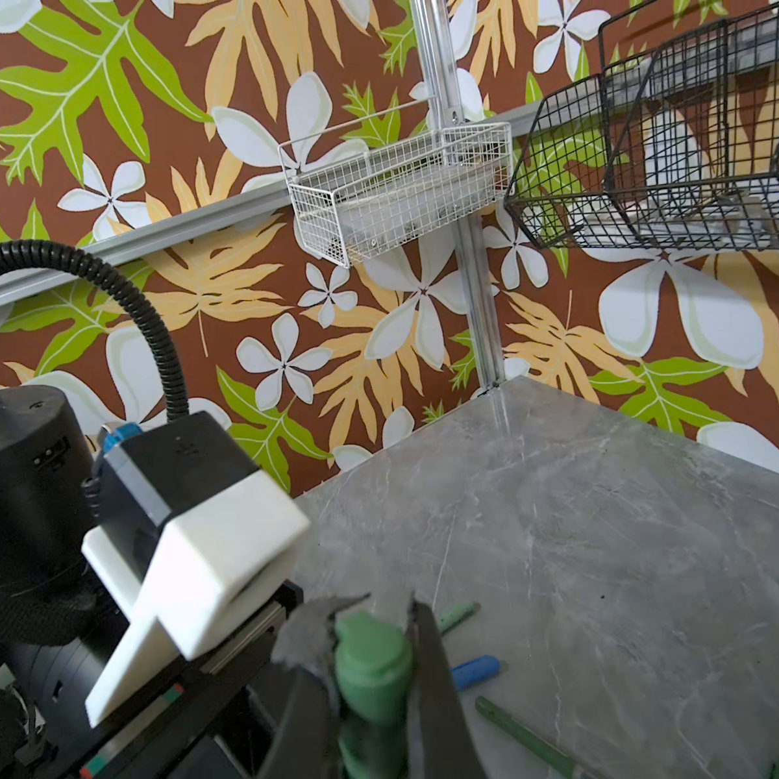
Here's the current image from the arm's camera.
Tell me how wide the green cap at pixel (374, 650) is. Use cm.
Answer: 1.2
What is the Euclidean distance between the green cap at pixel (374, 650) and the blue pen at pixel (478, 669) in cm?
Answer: 37.7
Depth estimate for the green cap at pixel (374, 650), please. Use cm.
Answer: 7.1
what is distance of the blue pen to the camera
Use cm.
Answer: 38.1
